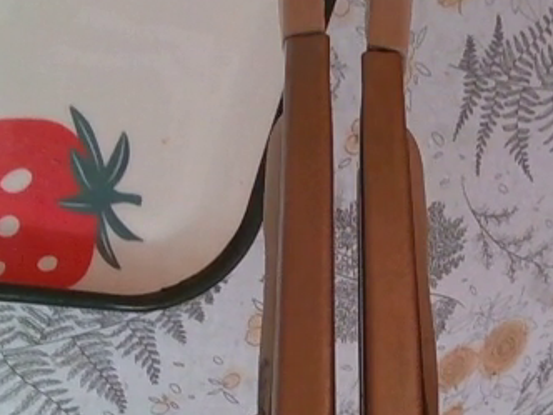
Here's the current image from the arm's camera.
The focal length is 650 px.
true distance pixel (493, 82) to the tray at (14, 25) ... 212 mm
pixel (65, 40) camera range ... 216 mm
measured distance pixel (235, 154) to pixel (5, 97) ... 82 mm
pixel (0, 282) depth value ... 218 mm
the tray at (14, 25) camera distance ... 208 mm
